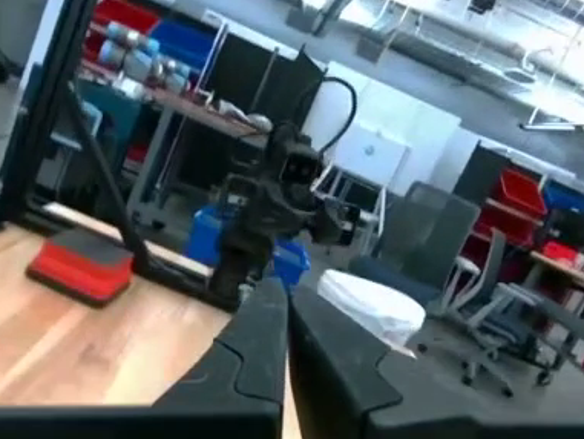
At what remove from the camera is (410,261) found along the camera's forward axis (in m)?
3.221

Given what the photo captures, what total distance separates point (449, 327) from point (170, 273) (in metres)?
3.392

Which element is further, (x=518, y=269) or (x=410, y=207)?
(x=518, y=269)

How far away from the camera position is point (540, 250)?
4.170 metres

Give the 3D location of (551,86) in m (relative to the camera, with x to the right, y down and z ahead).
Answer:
(2.458, -1.271, 5.004)

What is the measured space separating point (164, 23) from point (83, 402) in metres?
3.853

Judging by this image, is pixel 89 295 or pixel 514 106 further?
pixel 514 106

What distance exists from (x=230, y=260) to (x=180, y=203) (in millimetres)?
2845

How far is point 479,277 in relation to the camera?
10.406ft

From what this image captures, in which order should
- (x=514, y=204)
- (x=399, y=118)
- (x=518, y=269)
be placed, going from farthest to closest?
(x=399, y=118) → (x=514, y=204) → (x=518, y=269)

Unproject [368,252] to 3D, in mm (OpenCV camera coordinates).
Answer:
(506, 223, 3439)

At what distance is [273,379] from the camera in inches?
2.56

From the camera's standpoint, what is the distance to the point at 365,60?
4854 millimetres

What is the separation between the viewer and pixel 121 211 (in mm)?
746

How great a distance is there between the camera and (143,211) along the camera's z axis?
2.837m

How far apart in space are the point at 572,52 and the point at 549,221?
1536 mm

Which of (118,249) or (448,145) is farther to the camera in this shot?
(448,145)

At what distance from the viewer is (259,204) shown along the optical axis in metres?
0.590

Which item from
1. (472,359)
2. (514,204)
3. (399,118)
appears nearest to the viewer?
(472,359)

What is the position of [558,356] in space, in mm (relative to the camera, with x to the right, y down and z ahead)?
(1994, 1035, 3954)

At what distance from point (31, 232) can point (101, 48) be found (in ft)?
6.957

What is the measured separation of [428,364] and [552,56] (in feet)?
10.132

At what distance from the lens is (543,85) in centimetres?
499.5
